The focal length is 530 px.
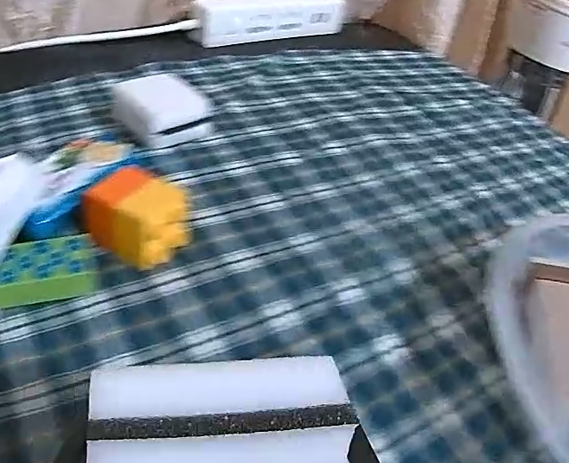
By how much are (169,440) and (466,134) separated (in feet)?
1.356

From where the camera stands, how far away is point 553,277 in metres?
0.259

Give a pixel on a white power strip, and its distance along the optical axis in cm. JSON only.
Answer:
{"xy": [267, 18], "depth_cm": 53.8}

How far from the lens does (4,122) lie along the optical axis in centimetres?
35.2

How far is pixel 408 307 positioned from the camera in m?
0.263

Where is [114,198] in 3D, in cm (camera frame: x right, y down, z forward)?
(-8.0, -1.7, 24.5)

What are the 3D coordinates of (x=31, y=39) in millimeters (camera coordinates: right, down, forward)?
(-233, -189, 444)

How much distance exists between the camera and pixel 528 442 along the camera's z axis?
0.686 ft

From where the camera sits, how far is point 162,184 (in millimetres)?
259

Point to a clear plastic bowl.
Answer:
(511,286)

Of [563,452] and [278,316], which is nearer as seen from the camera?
[563,452]

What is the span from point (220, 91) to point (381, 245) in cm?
20.9

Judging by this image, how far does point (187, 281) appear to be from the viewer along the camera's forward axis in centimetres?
25.3

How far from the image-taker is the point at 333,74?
1.629ft

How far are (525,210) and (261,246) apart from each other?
0.205 metres

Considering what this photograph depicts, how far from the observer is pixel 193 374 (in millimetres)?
105

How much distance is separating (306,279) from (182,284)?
61mm

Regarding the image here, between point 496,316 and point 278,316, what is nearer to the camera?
point 496,316

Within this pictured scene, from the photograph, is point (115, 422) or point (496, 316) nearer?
point (115, 422)

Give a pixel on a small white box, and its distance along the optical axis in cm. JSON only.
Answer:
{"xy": [164, 107], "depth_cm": 33.6}
